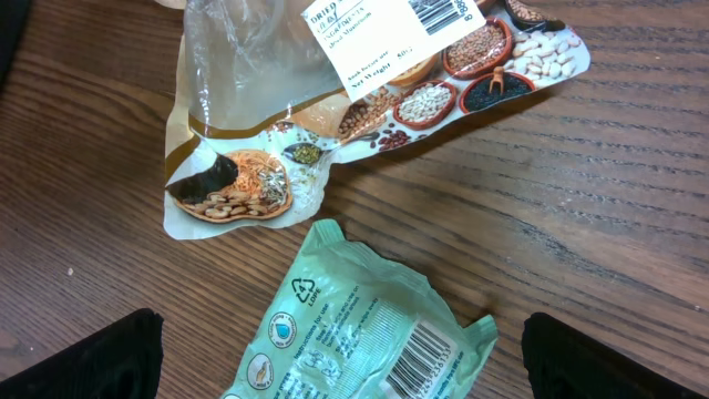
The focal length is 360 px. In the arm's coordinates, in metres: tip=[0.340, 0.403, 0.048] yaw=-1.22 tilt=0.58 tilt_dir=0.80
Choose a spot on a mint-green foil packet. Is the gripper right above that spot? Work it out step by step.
Mint-green foil packet: at (362, 338)
Spot straight below the gripper: (376, 305)
Offset right in the image: about -0.004 m
Offset up in the image: about -0.011 m
Image right, in the arm's axes = (cos(yaw), sin(yaw)) = (cos(-1.22), sin(-1.22)) = (0.344, -0.939)
Image up, in the arm's axes = (-sin(yaw), cos(yaw)) = (0.939, 0.344)
Move = offset right * image right + offset up * image up = -0.004 * (0.344, -0.939) + (-0.011) * (0.939, 0.344) = (-0.012, 0.000) m
New position = tip + move = (0.340, 0.403) + (-0.012, 0.000) = (0.328, 0.403) m
Length of the move = sqrt((-0.012)^2 + 0.000^2) = 0.012 m
Lined up (within 0.02 m)? 0.012 < 0.02, so yes
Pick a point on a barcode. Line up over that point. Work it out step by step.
Barcode: at (412, 378)
Spot straight below the gripper: (376, 305)
Offset right in the image: about 0.013 m
Offset up in the image: about -0.023 m
Image right, in the arm's axes = (cos(yaw), sin(yaw)) = (cos(-1.22), sin(-1.22)) = (0.344, -0.939)
Image up, in the arm's axes = (-sin(yaw), cos(yaw)) = (0.939, 0.344)
Move = offset right * image right + offset up * image up = 0.013 * (0.344, -0.939) + (-0.023) * (0.939, 0.344) = (-0.017, -0.020) m
New position = tip + move = (0.340, 0.403) + (-0.017, -0.020) = (0.323, 0.383) m
Length of the move = sqrt((-0.017)^2 + (-0.020)^2) = 0.026 m
Lined up to begin with (within 0.02 m)? 0.026 >= 0.02, so no
